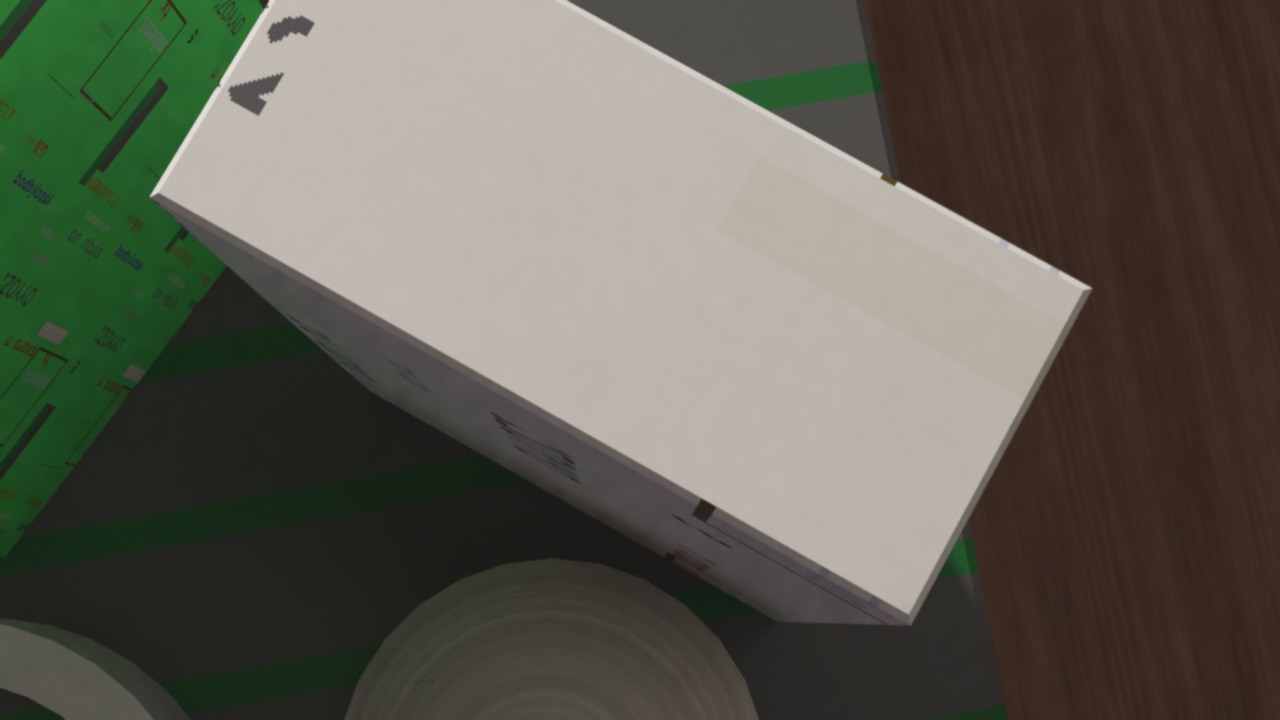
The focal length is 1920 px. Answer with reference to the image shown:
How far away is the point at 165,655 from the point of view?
35.8 cm

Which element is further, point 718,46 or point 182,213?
point 718,46

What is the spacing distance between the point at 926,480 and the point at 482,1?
67mm

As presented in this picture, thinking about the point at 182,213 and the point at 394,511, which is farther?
the point at 394,511

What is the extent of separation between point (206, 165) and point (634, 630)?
13.0cm

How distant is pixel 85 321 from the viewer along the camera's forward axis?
0.317 m

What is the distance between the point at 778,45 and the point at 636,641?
0.132 meters

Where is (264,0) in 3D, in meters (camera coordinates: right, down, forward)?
(-0.073, -0.070, 0.374)

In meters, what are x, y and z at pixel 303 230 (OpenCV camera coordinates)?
(-0.034, -0.013, 0.195)

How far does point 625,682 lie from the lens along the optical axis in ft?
0.962

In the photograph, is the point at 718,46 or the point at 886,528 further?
the point at 718,46

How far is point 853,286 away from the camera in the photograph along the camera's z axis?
7.65 inches

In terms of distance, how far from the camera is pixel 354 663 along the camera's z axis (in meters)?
0.358

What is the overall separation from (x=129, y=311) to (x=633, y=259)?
0.164 meters

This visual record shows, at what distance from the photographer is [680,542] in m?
0.277

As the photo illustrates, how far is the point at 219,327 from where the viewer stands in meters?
0.366

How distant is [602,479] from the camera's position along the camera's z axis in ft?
0.771
